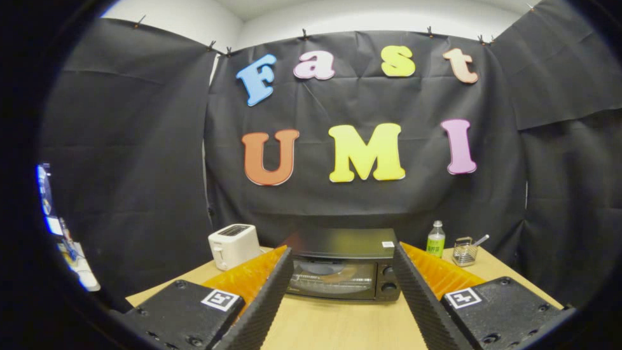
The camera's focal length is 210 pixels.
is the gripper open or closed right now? open
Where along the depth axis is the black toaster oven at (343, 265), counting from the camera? 16.8 inches.
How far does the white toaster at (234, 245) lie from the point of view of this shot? 25.0 inches.
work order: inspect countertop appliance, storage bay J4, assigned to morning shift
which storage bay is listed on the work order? bay J4
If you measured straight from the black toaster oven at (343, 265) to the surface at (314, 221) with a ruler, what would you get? 19.5 inches.
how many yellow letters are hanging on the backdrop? there are two yellow letters.
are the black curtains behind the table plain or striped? plain
